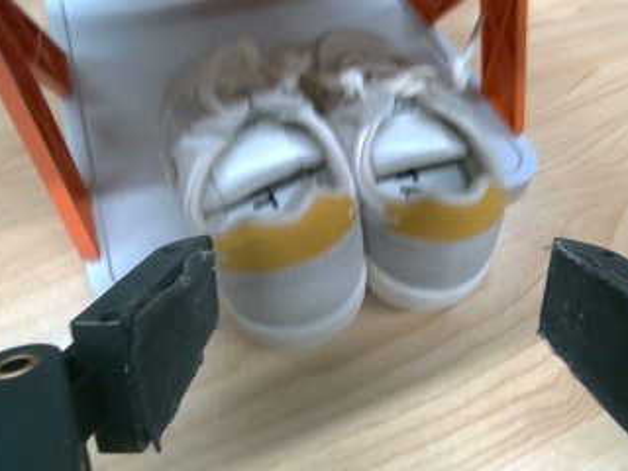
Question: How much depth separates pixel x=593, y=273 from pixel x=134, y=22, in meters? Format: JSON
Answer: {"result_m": 0.210}

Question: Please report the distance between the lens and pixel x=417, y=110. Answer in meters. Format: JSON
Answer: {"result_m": 0.179}

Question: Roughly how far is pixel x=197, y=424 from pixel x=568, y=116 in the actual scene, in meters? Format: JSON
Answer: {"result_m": 0.282}

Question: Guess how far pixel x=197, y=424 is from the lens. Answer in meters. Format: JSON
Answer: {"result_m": 0.176}

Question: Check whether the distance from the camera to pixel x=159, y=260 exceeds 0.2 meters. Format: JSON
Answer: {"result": false}

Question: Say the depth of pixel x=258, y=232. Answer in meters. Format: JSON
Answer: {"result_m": 0.137}

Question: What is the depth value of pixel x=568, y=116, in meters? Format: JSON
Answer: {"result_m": 0.270}

